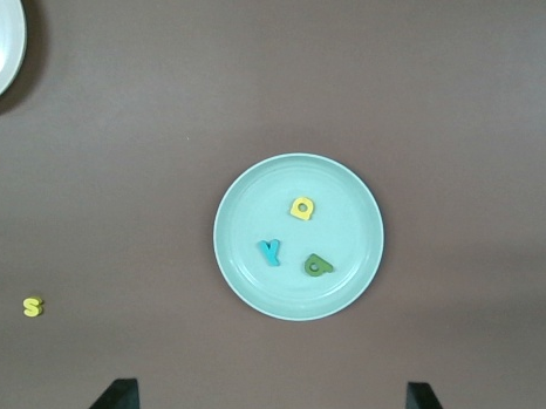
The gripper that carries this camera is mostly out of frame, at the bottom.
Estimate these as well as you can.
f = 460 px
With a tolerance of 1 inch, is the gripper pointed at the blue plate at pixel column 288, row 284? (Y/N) N
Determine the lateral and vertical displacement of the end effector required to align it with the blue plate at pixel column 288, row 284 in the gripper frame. It's 0.007 meters to the left and 0.057 meters down in the gripper's frame.
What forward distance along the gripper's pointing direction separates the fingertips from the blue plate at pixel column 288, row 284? Something like 0.393 meters.
